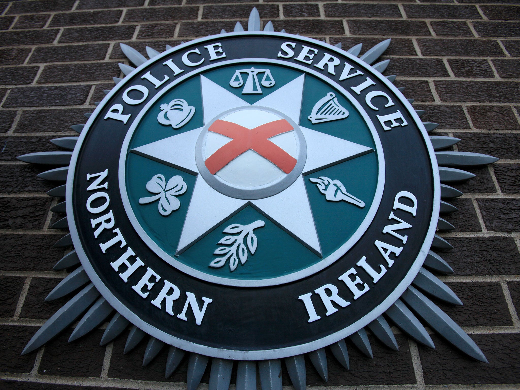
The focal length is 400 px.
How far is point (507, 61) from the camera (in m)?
1.074
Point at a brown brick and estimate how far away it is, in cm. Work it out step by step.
Pixel: (47, 95)
Edges: (5, 100), (88, 93)
Size in pixels = √((88 - 5)² + (100 - 93)²) = 83 px
Physical size ≈ 22.1 cm
Depth = focal length × physical size / size in pixels = 400 × 22.1 / 83 = 106.5 cm
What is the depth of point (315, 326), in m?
0.728
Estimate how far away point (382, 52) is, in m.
1.056
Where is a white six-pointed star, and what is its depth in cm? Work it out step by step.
Pixel: (270, 206)
Edges: (133, 152), (372, 149)
Size in pixels = √((372 - 133)² + (152 - 149)²) = 239 px
Physical size ≈ 51.0 cm
Depth = focal length × physical size / size in pixels = 400 × 51.0 / 239 = 85.4 cm
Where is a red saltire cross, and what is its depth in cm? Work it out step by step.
Pixel: (250, 143)
Edges: (206, 159), (294, 157)
Size in pixels = √((294 - 206)² + (159 - 157)²) = 88 px
Physical size ≈ 18.7 cm
Depth = focal length × physical size / size in pixels = 400 × 18.7 / 88 = 85.0 cm
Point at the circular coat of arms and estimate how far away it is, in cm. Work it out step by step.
Pixel: (254, 195)
Edges: (66, 203), (438, 185)
Size in pixels = √((438 - 66)² + (203 - 185)²) = 372 px
Physical size ≈ 77.2 cm
Depth = focal length × physical size / size in pixels = 400 × 77.2 / 372 = 83.0 cm
